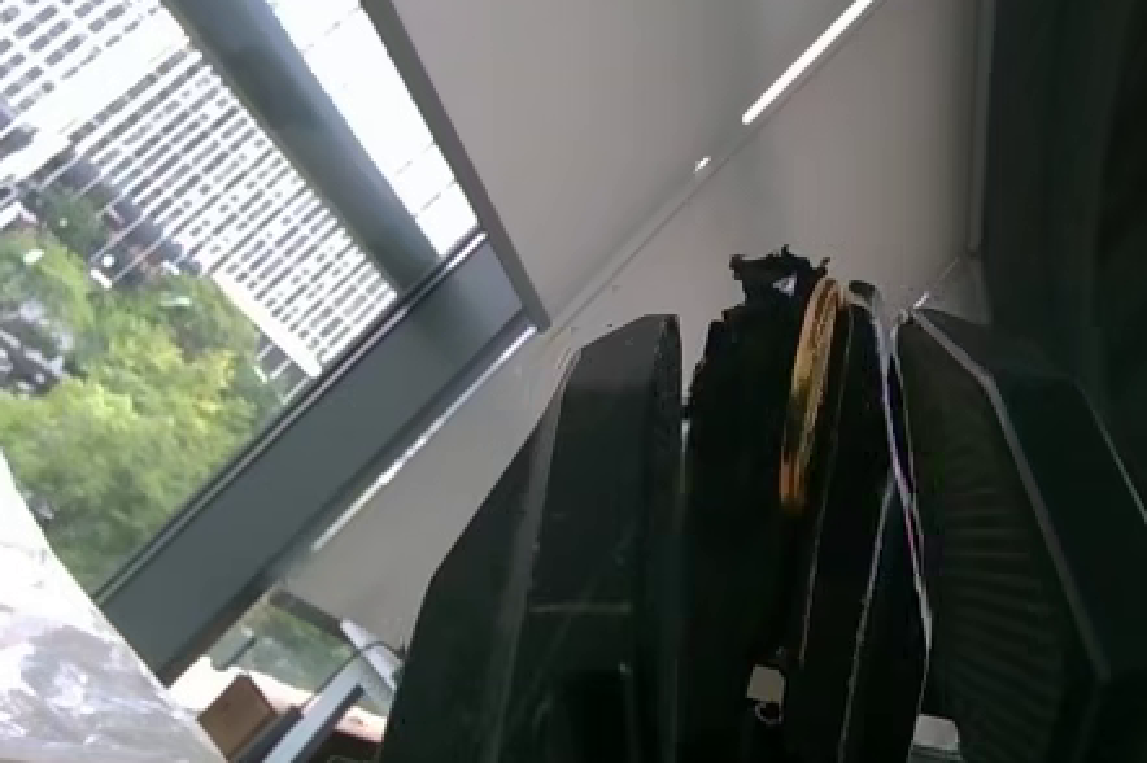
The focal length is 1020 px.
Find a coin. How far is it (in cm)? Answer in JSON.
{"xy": [805, 395], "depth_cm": 9.9}
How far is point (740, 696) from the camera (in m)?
0.099
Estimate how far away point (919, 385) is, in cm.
9.1
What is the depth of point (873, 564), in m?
0.099
